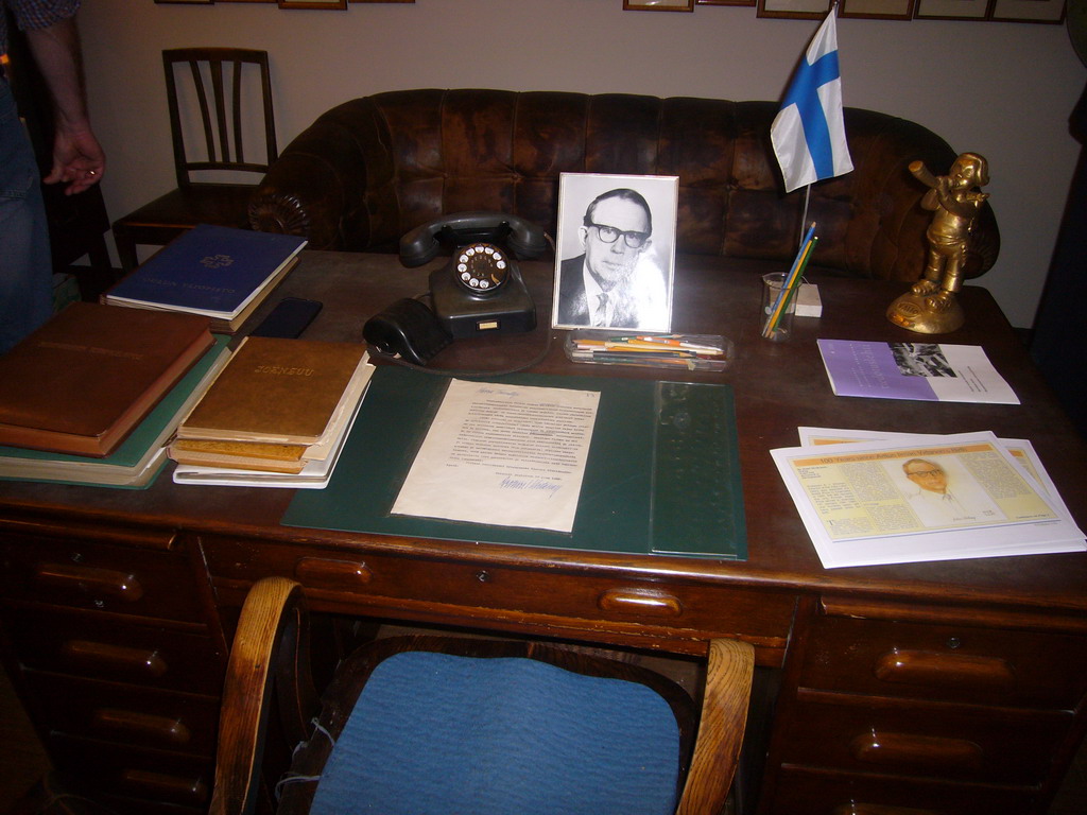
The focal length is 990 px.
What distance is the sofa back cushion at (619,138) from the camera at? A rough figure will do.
2.76 metres

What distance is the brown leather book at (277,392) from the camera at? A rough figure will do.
1.36 metres

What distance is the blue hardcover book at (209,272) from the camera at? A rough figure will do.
1.64 metres

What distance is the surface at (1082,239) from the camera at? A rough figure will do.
2.47 metres

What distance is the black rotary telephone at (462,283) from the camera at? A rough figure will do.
1.60 metres

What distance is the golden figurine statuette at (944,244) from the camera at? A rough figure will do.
1.55 metres

